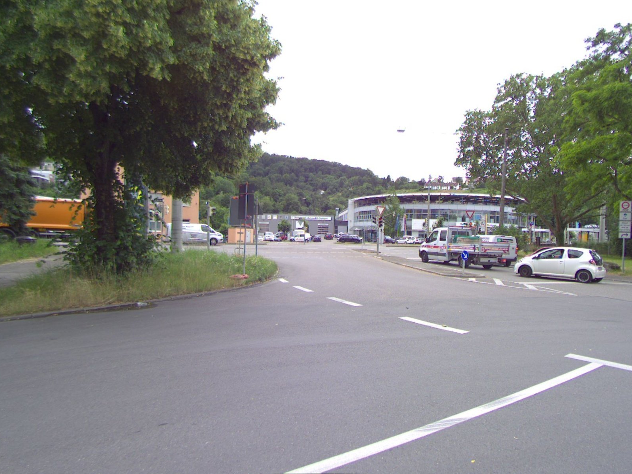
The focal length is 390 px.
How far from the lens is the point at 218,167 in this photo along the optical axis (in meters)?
13.2

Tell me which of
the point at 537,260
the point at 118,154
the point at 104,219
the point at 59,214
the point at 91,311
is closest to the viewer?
the point at 91,311

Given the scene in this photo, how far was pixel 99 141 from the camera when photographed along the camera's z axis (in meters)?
10.4

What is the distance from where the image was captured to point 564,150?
2249 centimetres

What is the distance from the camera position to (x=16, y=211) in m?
21.4

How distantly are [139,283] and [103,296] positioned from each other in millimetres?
1106

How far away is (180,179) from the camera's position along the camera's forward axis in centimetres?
1376

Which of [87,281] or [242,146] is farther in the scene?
[242,146]

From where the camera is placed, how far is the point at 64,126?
1150 centimetres

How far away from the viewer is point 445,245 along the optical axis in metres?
23.5

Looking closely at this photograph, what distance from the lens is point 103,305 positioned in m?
8.64

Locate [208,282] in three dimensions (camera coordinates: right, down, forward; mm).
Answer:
(-3184, 1298, 11553)

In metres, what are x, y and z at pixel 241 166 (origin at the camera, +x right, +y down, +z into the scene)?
(-2.61, -2.36, 13.67)

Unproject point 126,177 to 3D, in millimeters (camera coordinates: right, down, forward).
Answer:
(-5357, -1619, 11097)

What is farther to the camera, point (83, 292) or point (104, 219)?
point (104, 219)

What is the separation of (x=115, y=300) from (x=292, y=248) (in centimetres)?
2214

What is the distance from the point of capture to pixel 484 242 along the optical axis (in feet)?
69.0

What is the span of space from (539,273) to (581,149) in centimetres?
920

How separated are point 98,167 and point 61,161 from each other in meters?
0.86

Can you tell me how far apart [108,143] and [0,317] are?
18.0ft

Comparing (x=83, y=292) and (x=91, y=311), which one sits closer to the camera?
(x=91, y=311)

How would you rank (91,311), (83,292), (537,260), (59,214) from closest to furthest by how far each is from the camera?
(91,311), (83,292), (537,260), (59,214)

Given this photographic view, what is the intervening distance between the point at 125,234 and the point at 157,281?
166cm
